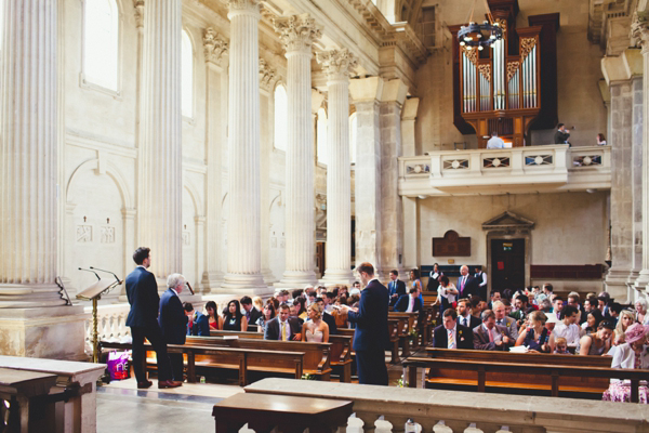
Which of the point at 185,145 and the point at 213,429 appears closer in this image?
the point at 213,429

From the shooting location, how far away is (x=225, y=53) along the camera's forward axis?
72.2 feet

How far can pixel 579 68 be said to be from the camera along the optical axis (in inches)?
1012

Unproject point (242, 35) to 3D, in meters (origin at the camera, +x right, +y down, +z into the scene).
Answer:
(-2.04, -4.52, 15.60)

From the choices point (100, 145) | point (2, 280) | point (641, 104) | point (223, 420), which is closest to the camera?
point (223, 420)

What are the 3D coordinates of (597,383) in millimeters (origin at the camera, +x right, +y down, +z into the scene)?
(3347, 2048, 7660)

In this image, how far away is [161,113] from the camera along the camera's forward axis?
39.5 feet

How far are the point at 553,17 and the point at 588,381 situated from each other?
2087 centimetres

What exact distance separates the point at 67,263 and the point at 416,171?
14512mm

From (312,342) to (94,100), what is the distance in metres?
10.9

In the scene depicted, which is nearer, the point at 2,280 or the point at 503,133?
the point at 2,280

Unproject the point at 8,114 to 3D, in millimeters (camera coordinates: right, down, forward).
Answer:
(-4409, -1424, 8711)

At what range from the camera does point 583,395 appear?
7484 mm

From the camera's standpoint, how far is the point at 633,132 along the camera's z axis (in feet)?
66.5

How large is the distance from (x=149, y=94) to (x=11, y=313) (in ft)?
17.3

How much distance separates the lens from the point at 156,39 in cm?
1209

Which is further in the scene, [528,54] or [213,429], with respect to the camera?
[528,54]

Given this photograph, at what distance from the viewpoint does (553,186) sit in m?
22.9

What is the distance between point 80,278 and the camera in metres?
15.8

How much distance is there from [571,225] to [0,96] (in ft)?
74.4

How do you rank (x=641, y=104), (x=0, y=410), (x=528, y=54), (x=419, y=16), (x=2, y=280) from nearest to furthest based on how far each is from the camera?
1. (x=0, y=410)
2. (x=2, y=280)
3. (x=641, y=104)
4. (x=528, y=54)
5. (x=419, y=16)

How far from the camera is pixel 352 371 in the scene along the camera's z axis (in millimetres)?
11508

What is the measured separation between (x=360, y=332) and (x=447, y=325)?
226 centimetres
